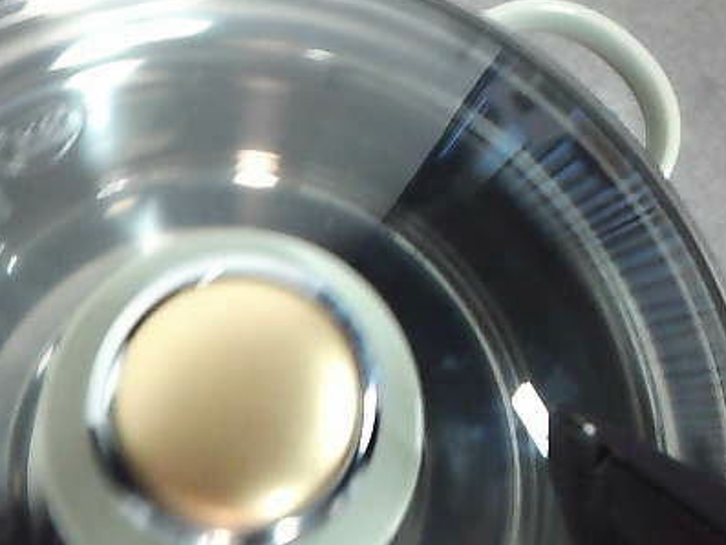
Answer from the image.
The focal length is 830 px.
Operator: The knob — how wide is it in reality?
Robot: about 3.9 centimetres
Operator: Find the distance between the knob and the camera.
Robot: about 12.5 centimetres
